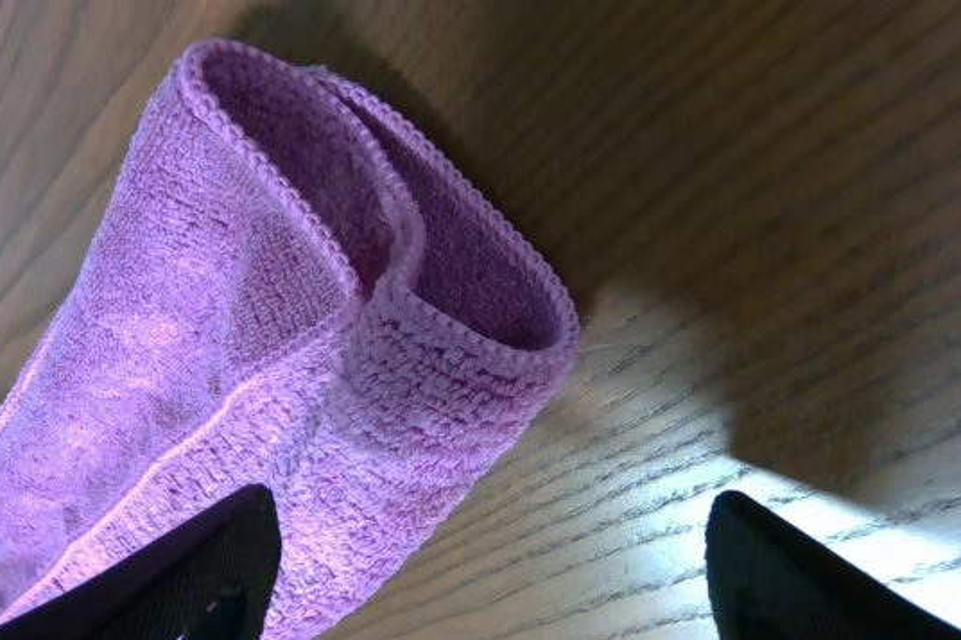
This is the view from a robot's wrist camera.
Query: From the jaws, how far left or right is the purple cloth near column 307, row 341? No need to be exact. Answer in a sentence.
Result: Laterally, the purple cloth near column 307, row 341 lies away from the gripper tips by 36 mm to the left.
Query: How far forward of the tool tip is the purple cloth near column 307, row 341, along the tool axis? No need to be exact. Answer in a sentence.
Result: The forward offset of the purple cloth near column 307, row 341 from the gripper's fingertips along the approach axis is 32 mm.
